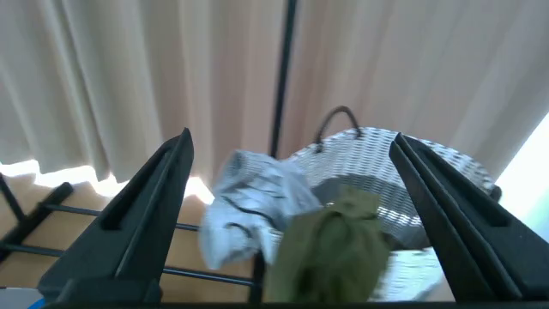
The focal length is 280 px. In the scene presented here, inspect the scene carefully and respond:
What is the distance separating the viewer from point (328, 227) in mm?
355

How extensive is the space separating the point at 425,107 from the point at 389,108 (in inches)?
4.62

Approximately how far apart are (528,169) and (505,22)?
1.345 ft

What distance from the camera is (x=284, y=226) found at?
428 mm

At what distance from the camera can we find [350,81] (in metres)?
0.807

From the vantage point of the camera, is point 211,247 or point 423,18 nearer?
point 211,247

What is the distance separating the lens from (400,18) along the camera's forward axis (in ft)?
2.337

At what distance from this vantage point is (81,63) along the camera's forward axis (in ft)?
2.429

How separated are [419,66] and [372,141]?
0.913 ft

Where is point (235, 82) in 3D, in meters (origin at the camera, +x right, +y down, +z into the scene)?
(-0.108, -0.210, 0.796)

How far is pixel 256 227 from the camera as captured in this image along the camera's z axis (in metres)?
0.408

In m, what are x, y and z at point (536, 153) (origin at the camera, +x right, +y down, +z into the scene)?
(0.732, -0.011, 0.771)

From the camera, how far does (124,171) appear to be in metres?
0.970

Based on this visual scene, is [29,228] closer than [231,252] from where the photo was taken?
No

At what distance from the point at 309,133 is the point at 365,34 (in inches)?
12.87

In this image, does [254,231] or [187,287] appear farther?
[187,287]

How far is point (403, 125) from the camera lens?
894 mm

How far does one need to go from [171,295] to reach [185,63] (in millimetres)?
624

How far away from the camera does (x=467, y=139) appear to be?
86.5 centimetres

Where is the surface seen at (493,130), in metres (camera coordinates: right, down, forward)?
(0.655, -0.077, 0.824)

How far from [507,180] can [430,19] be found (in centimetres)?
55.0
